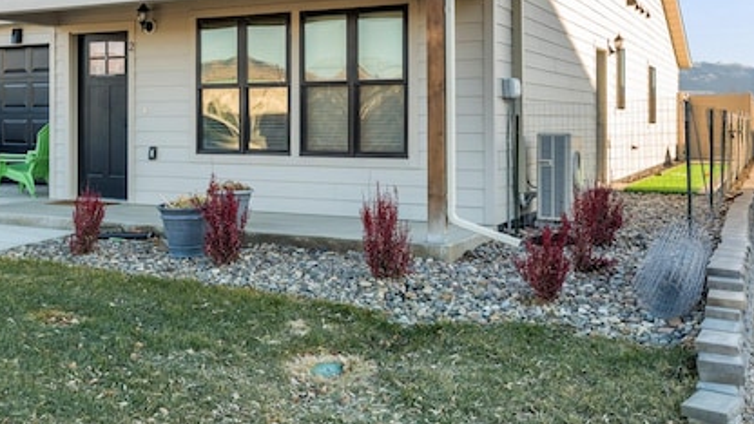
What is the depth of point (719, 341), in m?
3.561
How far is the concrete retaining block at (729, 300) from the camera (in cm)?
405.1
